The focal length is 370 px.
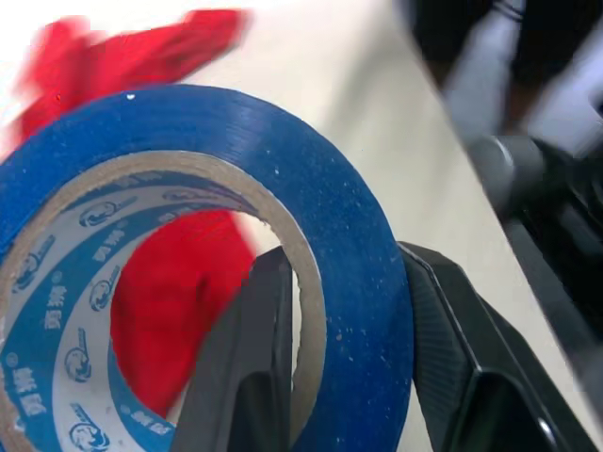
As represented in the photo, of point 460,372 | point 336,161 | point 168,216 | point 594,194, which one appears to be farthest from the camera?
point 594,194

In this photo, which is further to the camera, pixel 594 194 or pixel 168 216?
pixel 594 194

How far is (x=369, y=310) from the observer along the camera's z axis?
7.4 centimetres

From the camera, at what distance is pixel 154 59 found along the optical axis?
0.376m

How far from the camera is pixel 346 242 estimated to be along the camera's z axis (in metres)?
0.077

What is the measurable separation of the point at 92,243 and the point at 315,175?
0.065 meters

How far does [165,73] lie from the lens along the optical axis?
0.364 m

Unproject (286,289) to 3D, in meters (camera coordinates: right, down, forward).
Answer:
(-0.003, 0.013, 0.077)

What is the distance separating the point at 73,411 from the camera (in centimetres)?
9.4

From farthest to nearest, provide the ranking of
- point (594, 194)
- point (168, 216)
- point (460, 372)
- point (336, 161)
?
1. point (594, 194)
2. point (168, 216)
3. point (336, 161)
4. point (460, 372)

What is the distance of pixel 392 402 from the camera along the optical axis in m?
0.071

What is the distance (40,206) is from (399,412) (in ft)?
0.290

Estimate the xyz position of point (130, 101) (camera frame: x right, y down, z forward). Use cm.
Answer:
(-3.9, -2.9, 8.5)

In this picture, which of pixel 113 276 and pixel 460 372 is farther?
pixel 113 276

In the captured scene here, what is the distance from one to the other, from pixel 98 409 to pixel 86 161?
0.068m

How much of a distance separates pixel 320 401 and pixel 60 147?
8.0 cm

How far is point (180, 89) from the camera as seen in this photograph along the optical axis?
0.281 ft

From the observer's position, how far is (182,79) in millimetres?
359

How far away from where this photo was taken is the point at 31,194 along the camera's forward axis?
83 mm

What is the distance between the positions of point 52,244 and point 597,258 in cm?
39.9

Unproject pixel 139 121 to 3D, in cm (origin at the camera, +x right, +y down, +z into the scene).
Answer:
(-3.7, -2.4, 8.4)

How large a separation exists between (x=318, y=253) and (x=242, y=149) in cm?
2.8
